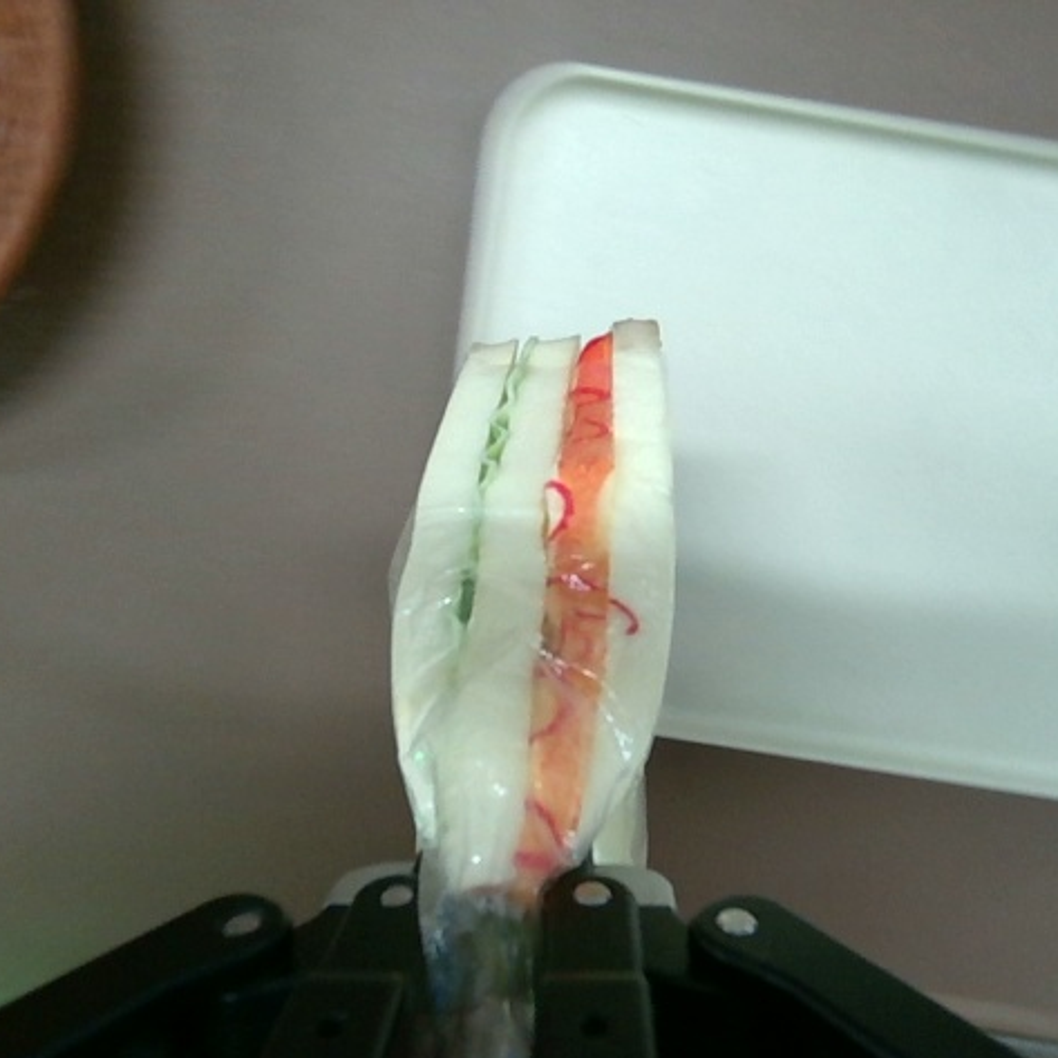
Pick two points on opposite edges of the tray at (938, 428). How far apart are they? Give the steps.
Physical span ≈ 27.1 cm
Opposite edges: (831, 761), (936, 123)
Span in the image = √((936 − 831)² + (761 − 123)²) = 647 px
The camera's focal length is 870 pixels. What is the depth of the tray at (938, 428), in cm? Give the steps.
Distance from the camera = focal length × physical span / span in the image = 870 × 27.1 / 647 = 36.4 cm
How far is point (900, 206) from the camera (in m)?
0.342
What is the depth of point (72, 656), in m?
0.398
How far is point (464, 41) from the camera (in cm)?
33.5
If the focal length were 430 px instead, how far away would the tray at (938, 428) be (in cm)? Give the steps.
Distance from the camera = focal length × physical span / span in the image = 430 × 27.1 / 647 = 18.0 cm
